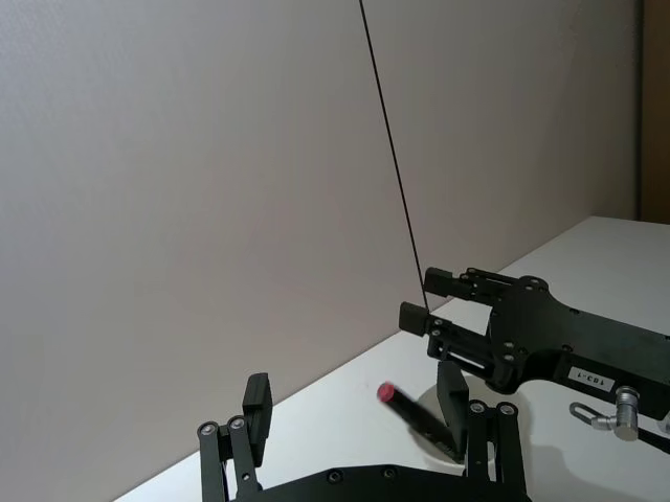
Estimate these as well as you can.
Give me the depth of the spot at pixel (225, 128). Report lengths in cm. Approximately 45.1 centimetres
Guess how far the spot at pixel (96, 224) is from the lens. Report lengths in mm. Approximately 406 millimetres
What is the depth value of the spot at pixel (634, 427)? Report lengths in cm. Approximately 19.2 centimetres
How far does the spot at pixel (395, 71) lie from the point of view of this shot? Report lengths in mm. Approximately 536 millimetres
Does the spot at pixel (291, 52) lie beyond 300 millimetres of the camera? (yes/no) Yes
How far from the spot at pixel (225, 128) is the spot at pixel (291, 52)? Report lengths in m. Approximately 0.117 metres
